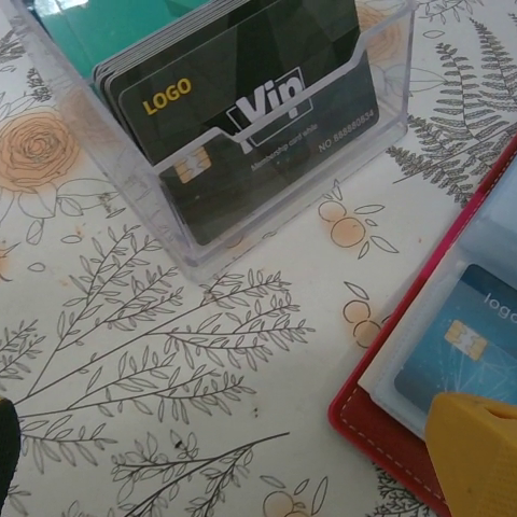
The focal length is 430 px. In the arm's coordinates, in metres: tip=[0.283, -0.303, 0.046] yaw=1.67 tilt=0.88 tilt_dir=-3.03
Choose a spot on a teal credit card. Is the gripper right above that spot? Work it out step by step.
Teal credit card: at (91, 31)
Going straight down, the gripper lands at: (224, 427)
Offset right in the picture ≈ -0.036 m
Offset up in the picture ≈ 0.106 m
Picture right, in the arm's axes = (cos(yaw), sin(yaw)) = (cos(1.67), sin(1.67)) = (-0.099, 0.995)
Picture up, in the arm's axes = (-sin(yaw), cos(yaw)) = (-0.995, -0.099)
Move = offset right × picture right + offset up × picture up = -0.036 × (-0.099, 0.995) + 0.106 × (-0.995, -0.099) = (-0.102, -0.046) m
Target = tip + move = (0.283, -0.303) + (-0.102, -0.046) = (0.181, -0.349) m
Length of the move = √((-0.102)² + (-0.046)²) = 0.112 m
Lined up (within 0.02 m)? 0.112 ≥ 0.02, so no
